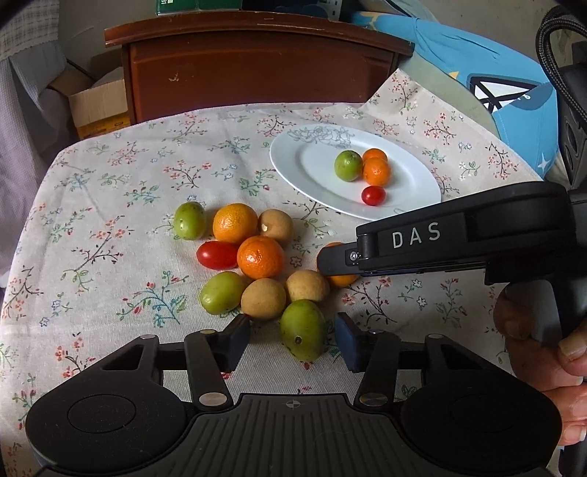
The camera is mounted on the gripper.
the surface at x=207, y=195 depth value (cm): 24
the surface at x=291, y=286 depth from viewpoint (cm): 17
depth of the surface at x=167, y=356 (cm): 8
the surface at x=254, y=316 to the surface at x=291, y=286 straight line (cm): 3
more distant of the surface at x=254, y=316 / the surface at x=211, y=274: surface at x=211, y=274
